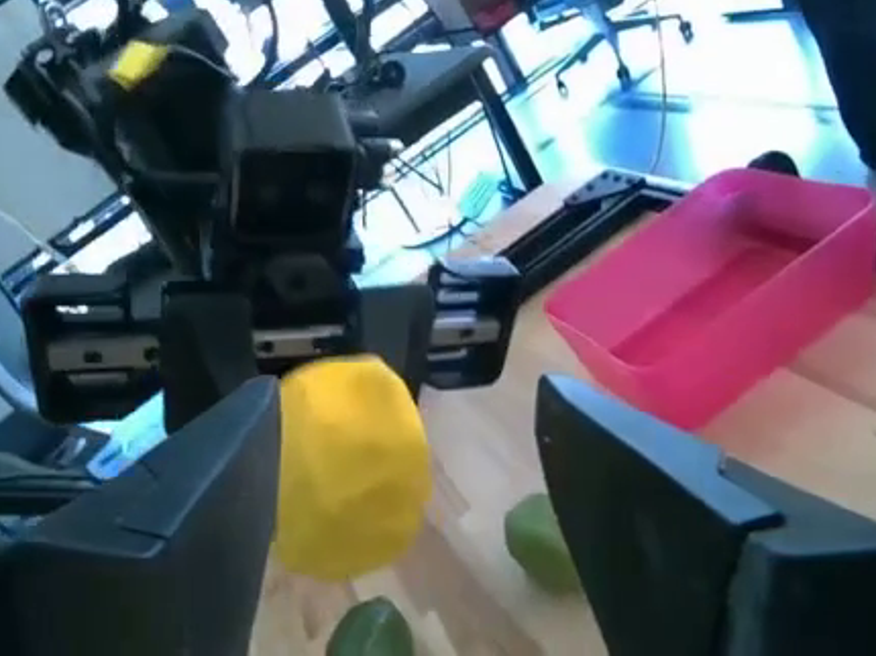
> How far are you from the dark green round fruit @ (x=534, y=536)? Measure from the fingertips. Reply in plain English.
From the end effector fingertips to the dark green round fruit @ (x=534, y=536) it is 30.1 cm.
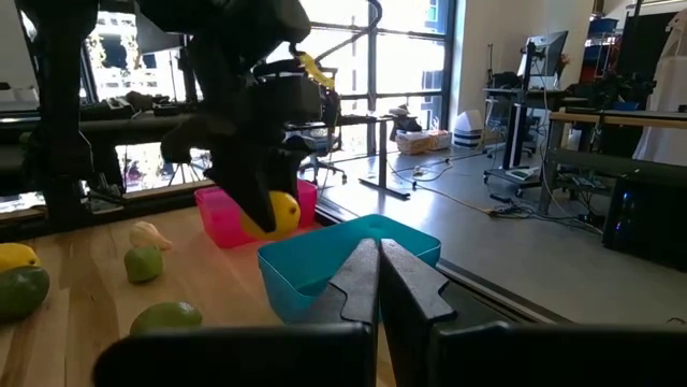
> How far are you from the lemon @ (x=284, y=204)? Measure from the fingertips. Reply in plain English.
From the end effector fingertips to the lemon @ (x=284, y=204) it is 23.1 cm.
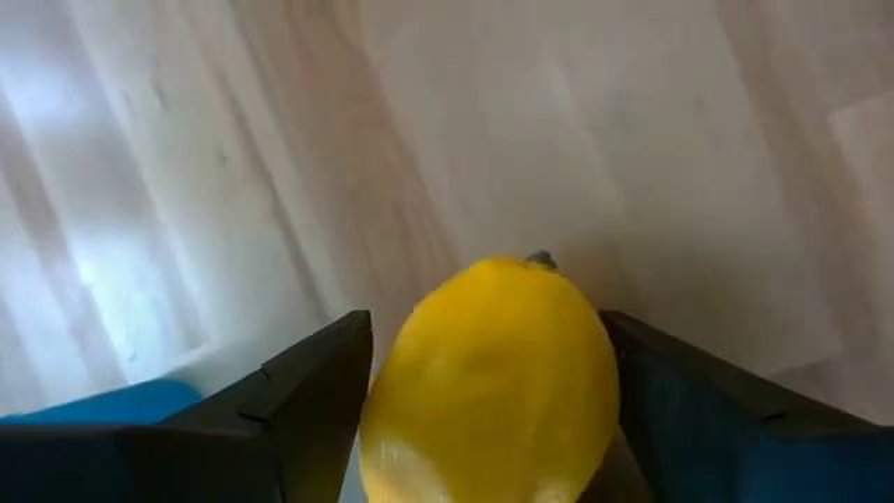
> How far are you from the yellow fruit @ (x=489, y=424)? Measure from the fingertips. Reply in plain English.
From the end effector fingertips to the yellow fruit it is 3.4 cm.
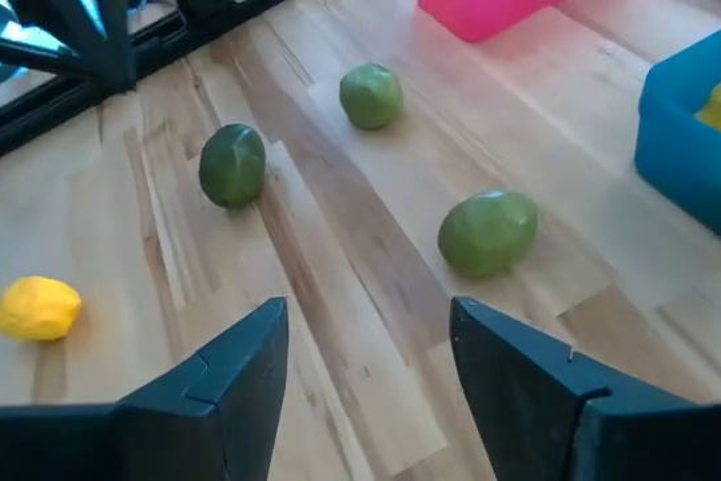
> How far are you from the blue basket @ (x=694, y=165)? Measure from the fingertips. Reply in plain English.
From the end effector fingertips to the blue basket it is 22.2 cm.
